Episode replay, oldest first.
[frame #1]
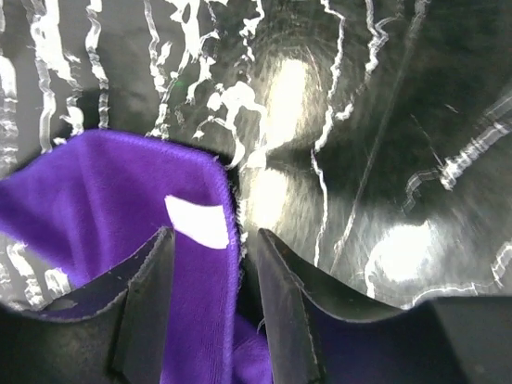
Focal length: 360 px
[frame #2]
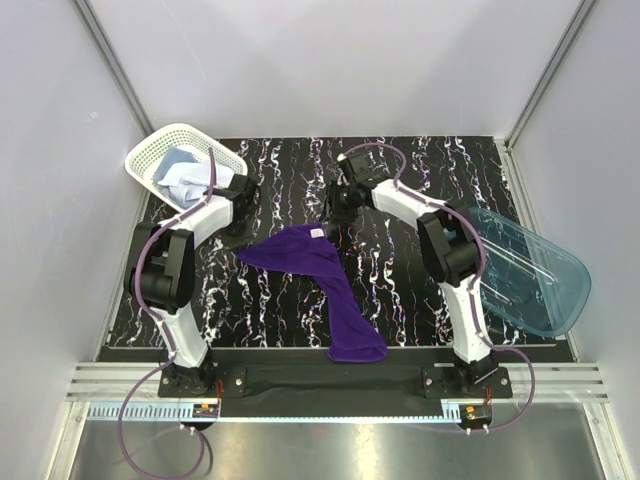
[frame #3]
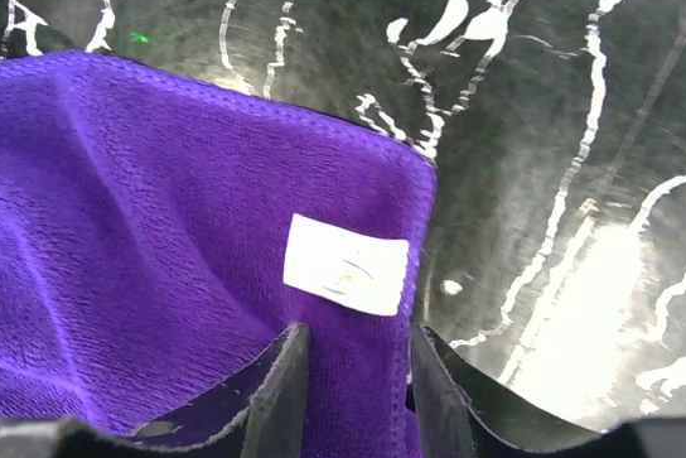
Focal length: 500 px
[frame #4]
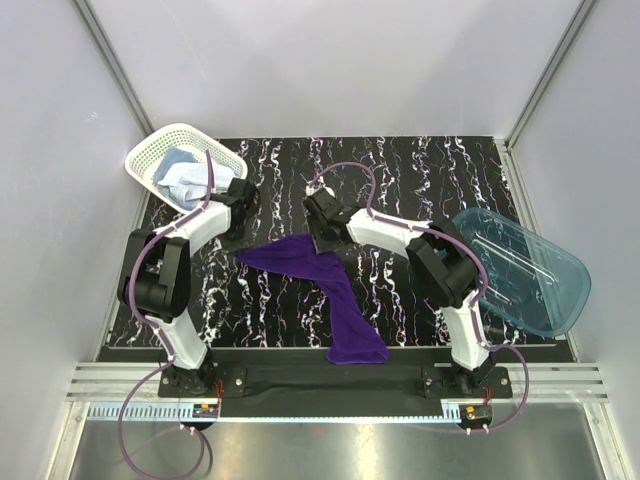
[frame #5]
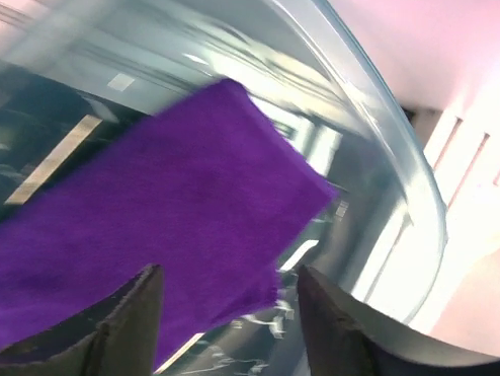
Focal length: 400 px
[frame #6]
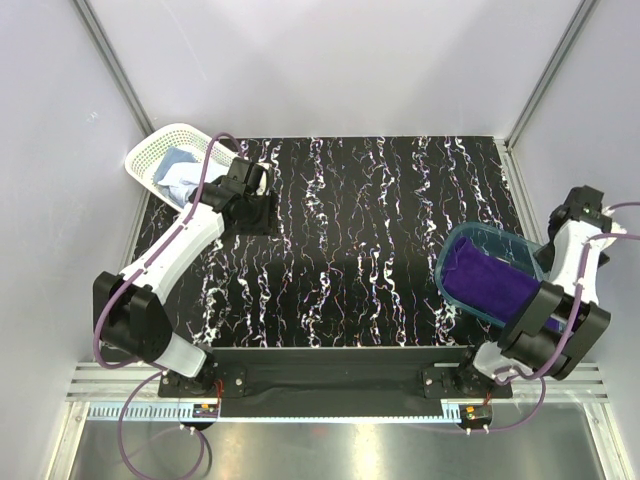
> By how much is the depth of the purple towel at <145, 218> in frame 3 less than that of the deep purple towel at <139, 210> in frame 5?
4.0 inches
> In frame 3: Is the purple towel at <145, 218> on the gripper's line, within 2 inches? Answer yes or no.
no
